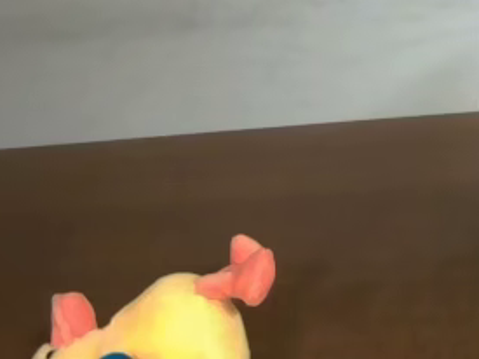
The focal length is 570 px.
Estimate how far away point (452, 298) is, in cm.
36.1
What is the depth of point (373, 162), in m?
0.533
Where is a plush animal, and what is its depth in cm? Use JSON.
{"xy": [168, 356], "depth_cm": 28.3}
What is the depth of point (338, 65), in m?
0.590
